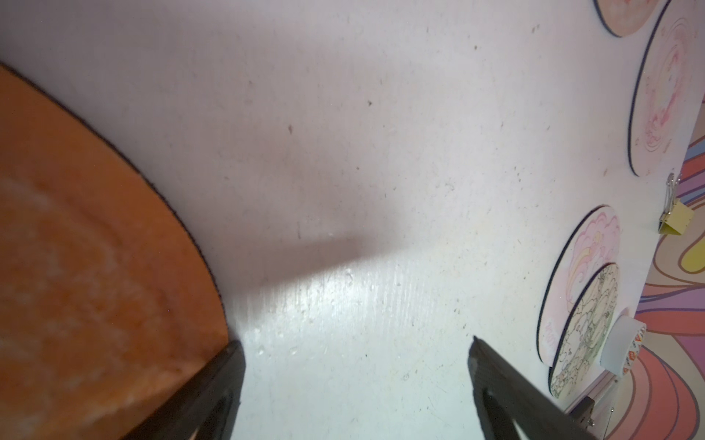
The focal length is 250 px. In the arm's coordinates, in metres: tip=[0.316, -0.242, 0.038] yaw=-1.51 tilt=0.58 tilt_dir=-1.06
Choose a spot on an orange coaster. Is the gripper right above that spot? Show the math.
Orange coaster: pixel (94, 247)
Where the gripper would land: (325, 320)
Error right in the image ~ -0.070 m
Error up in the image ~ 0.047 m
Image right, in the arm's axes = (cos(yaw), sin(yaw)) = (cos(-1.51), sin(-1.51)) = (0.061, -0.998)
Image up, in the arm's axes = (-sin(yaw), cos(yaw)) = (0.998, 0.061)
Move = error right * image right + error up * image up = -0.070 * (0.061, -0.998) + 0.047 * (0.998, 0.061) = (0.043, 0.073) m
Target = tip + move = (0.316, -0.242) + (0.043, 0.073) = (0.359, -0.169) m
Distance to move = sqrt(0.043**2 + 0.073**2) = 0.085 m
Lined up (within 0.02 m)? 0.085 >= 0.02, so no
